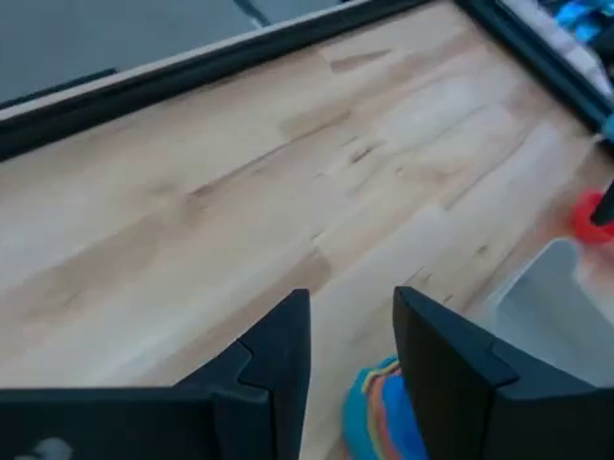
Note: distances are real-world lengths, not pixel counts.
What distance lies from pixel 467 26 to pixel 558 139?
220 millimetres

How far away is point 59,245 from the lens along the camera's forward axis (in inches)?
11.94

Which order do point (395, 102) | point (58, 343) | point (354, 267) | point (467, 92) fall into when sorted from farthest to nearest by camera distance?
point (467, 92) → point (395, 102) → point (354, 267) → point (58, 343)

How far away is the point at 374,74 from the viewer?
0.502 metres

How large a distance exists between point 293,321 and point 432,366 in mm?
28

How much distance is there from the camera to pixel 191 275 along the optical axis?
0.321 m

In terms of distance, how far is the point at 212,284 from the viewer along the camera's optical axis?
1.060 ft

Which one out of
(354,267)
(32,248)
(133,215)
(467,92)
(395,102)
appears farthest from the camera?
(467,92)

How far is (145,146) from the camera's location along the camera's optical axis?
364mm

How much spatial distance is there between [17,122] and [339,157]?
0.916ft

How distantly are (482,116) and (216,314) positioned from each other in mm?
420

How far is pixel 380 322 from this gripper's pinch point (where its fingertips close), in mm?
253

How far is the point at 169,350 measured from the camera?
29.2 centimetres

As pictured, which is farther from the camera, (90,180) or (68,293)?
(90,180)

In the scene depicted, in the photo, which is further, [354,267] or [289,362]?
[354,267]

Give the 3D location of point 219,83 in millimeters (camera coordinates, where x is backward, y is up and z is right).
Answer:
(-422, 149, -89)

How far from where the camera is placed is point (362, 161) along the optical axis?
0.430 meters

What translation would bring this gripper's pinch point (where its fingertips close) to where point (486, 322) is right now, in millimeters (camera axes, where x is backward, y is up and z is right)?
(-193, -48, 121)

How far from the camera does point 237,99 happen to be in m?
0.419

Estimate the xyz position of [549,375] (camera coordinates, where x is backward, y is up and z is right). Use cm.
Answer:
(-6.1, -2.2, 3.6)

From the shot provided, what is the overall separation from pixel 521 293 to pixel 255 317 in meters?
0.263

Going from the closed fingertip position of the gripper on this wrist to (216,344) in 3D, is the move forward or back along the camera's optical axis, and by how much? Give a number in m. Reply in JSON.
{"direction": "forward", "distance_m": 0.194}

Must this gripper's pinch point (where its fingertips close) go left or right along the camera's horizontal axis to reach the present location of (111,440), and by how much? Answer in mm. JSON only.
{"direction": "left", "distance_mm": 29}

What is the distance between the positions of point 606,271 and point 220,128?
0.453 meters

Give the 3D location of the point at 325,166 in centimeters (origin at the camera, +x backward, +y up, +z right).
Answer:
(-41.2, 6.3, 1.9)

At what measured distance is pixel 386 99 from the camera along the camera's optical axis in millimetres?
487

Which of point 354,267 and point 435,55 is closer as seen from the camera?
point 354,267
